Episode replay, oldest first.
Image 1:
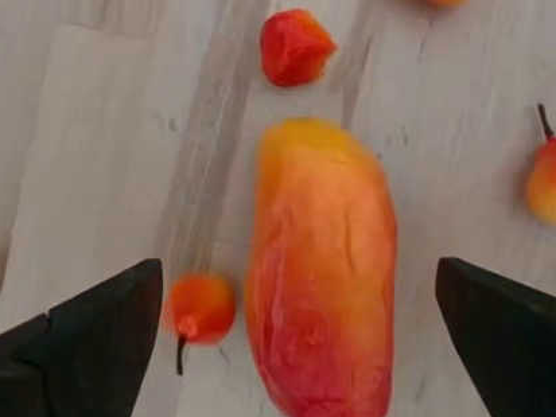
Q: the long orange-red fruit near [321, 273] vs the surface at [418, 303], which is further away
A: The farther one is the surface at [418, 303].
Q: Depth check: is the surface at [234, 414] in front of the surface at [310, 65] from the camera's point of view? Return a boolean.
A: False
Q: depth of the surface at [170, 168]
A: Around 19.5 cm.
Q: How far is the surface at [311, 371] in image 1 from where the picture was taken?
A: About 14.9 cm.
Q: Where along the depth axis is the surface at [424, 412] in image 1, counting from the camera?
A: Maybe 20.2 cm.
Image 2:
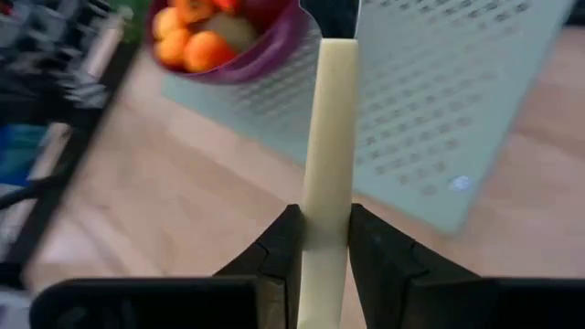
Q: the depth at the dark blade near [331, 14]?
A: It's roughly 10.8 cm from the lens.
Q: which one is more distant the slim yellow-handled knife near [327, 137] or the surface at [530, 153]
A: It's the surface at [530, 153].
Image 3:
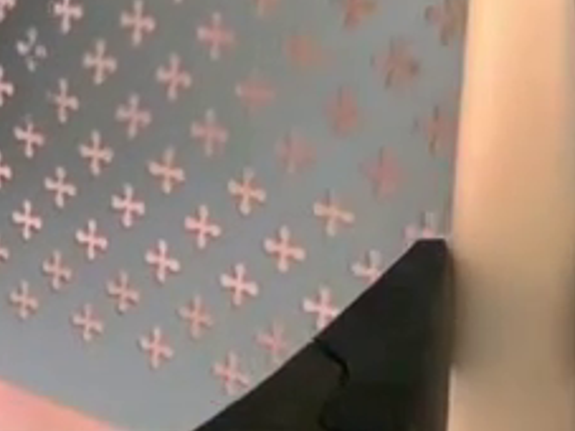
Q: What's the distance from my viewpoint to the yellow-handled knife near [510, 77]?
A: About 9.9 cm from the camera.
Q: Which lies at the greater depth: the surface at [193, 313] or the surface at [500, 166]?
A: The surface at [193, 313] is more distant.
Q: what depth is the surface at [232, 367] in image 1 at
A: Roughly 20.1 cm.
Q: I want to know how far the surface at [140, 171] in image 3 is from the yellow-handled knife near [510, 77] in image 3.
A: It's about 7.2 cm.
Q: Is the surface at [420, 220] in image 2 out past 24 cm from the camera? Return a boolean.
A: True
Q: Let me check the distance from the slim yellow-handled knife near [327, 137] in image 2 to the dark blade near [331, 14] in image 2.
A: About 4.9 cm apart.
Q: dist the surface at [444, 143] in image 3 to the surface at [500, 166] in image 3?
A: approx 1.7 cm
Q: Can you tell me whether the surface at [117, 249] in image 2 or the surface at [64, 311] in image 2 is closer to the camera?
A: the surface at [64, 311] in image 2
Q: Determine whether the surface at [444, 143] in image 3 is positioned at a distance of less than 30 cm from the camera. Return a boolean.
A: True
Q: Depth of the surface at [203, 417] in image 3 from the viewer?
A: 15.3 cm, roughly.
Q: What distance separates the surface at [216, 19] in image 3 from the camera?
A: About 13.2 cm.
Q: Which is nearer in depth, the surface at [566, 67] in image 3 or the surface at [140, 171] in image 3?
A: Pretty sure it's the surface at [566, 67] in image 3.
